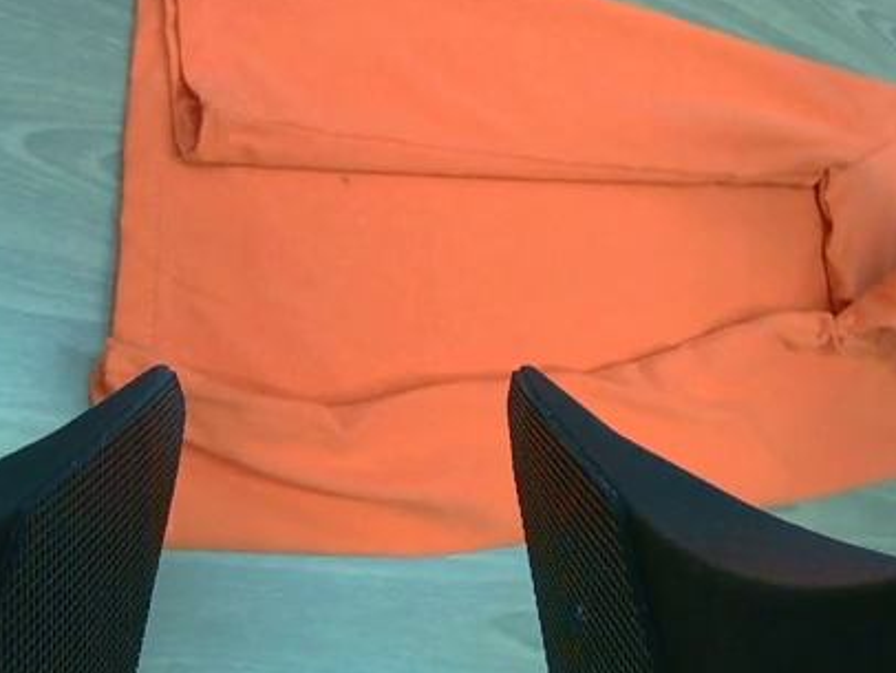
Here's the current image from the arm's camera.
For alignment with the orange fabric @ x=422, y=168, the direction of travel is right.
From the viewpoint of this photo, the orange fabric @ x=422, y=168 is 14.3 inches away.
